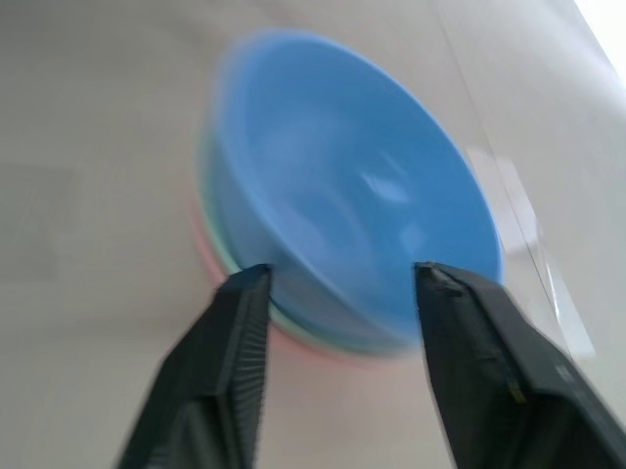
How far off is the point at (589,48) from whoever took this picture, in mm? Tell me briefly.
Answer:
Roughly 703 millimeters from the viewpoint.
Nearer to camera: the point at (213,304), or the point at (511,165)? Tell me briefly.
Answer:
Pretty sure it's the point at (213,304).
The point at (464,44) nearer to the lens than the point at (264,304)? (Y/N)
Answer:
N
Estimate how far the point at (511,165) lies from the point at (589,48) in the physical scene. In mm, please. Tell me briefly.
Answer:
About 502 millimeters, straight-line.
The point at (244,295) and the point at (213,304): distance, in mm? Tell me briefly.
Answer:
Roughly 6 millimeters in a straight line.
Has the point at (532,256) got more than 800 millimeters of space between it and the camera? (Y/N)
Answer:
N
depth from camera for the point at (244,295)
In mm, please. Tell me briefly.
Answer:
It's 78 millimeters away.
